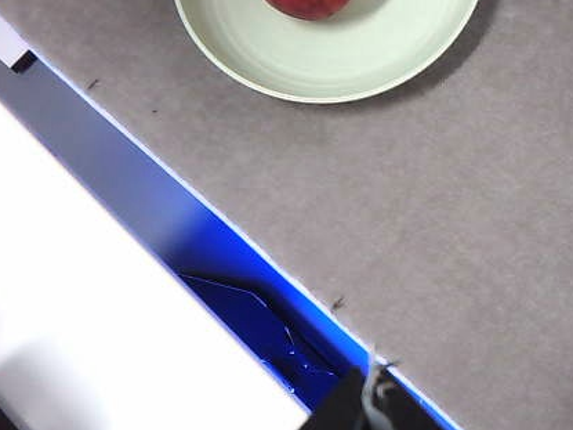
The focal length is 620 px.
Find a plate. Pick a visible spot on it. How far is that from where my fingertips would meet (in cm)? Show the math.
Where the fingertips would meet: pixel (370, 383), depth ≈ 13.4 cm
Plate: pixel (413, 2), depth ≈ 40.3 cm
Ahead = object depth − fingertip depth = 40.3 − 13.4 = 26.9 cm
Right of the fingertips ≈ 2.7 cm
Down from the fingertips ≈ -19.5 cm
Total distance = √(ahead² + right² + down²) = √(26.9² + 2.7² + (-19.5)²) = 33.3 cm
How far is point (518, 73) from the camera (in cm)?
39.6
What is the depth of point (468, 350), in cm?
36.4
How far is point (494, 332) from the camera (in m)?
0.36
